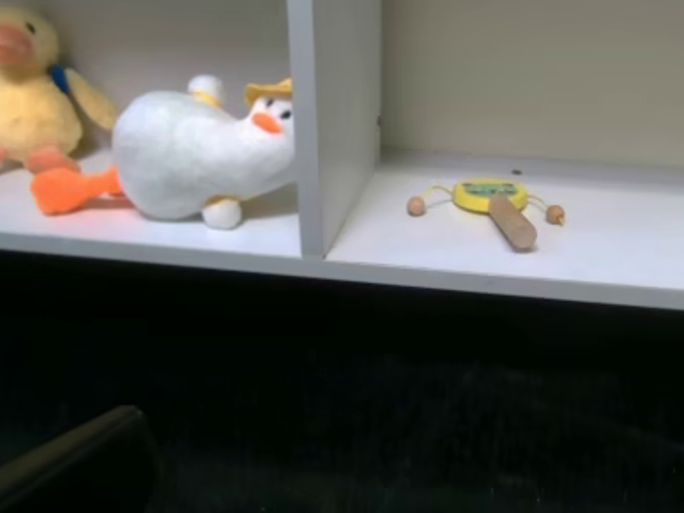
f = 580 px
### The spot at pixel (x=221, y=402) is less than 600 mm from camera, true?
Yes.

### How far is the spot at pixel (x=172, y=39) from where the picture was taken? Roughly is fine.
Looks like 18 in.

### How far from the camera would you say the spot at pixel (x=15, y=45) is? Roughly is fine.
The depth is 17 in.

